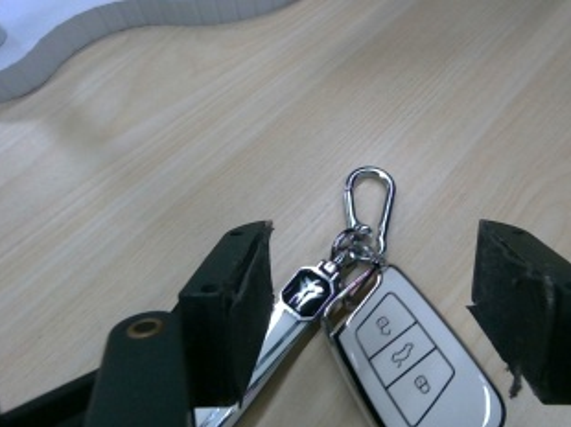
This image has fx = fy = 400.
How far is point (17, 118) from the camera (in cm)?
19.0
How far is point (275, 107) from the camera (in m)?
0.197
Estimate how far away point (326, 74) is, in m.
0.208
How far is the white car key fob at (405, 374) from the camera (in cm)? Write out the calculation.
True size ~ 3.8 cm
Endpoints: (362, 406), (456, 339)
Size in pixels = sqrt((456 - 362)**2 + (406 - 339)**2) = 115 px
Depth = focal length * true size / size in pixels = 400 * 3.8 / 115 = 13.2 cm
